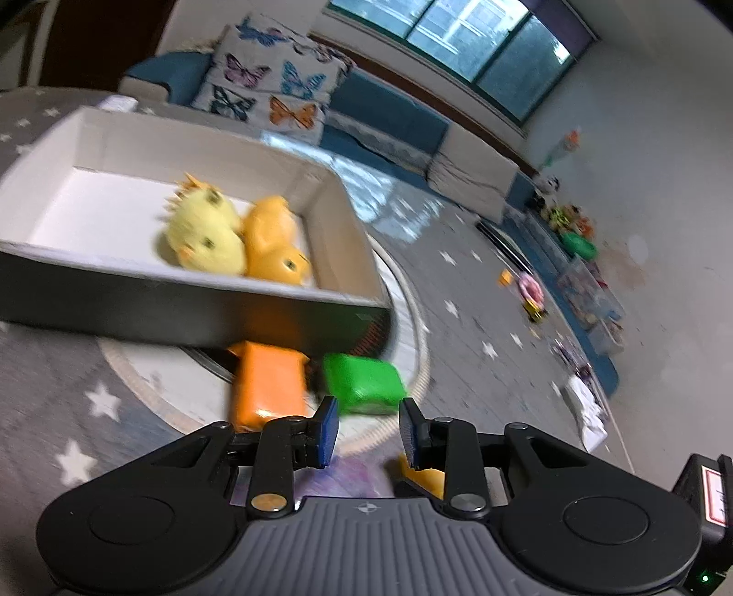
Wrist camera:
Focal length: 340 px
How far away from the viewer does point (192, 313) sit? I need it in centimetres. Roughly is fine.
It's roughly 17 centimetres from the lens.

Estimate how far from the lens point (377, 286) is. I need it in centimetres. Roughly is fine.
I'd estimate 24 centimetres.

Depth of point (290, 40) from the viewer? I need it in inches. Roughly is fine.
Roughly 43 inches.

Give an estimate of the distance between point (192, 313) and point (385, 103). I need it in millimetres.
I'd say 1828 millimetres.

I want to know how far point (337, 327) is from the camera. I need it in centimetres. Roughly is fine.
It's 23 centimetres away.

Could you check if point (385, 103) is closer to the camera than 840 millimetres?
no

